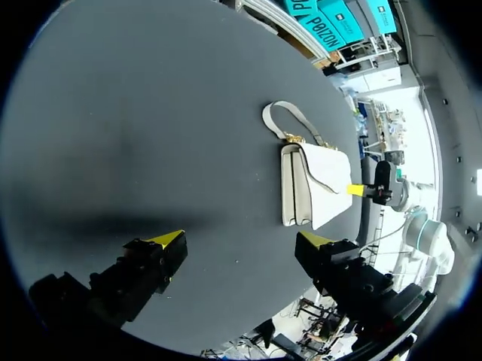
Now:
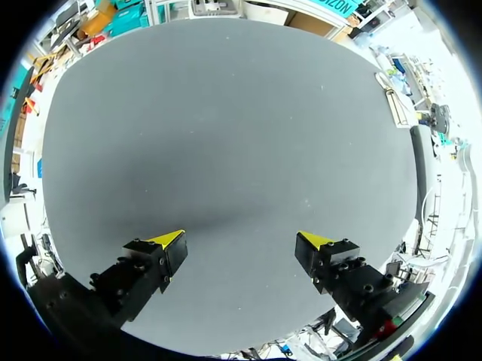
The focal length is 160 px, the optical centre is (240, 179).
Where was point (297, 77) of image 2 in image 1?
[269, 70]
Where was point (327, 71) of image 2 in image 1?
[296, 77]
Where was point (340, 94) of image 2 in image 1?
[303, 98]
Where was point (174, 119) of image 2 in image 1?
[149, 60]
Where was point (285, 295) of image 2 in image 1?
[224, 288]
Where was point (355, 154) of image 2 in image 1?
hidden
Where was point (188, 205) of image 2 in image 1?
[129, 140]
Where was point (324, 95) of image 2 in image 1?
[288, 92]
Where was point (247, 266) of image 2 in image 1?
hidden
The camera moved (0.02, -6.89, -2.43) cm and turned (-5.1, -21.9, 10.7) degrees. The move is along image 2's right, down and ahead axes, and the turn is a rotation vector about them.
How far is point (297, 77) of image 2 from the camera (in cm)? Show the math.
Match in image 1: (269, 70)
Lens distortion: too large to triangulate
Estimated depth ≈ 23.1 cm
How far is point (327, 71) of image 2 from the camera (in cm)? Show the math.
Match in image 1: (296, 77)
Lens distortion: too large to triangulate
Estimated depth ≈ 25.2 cm
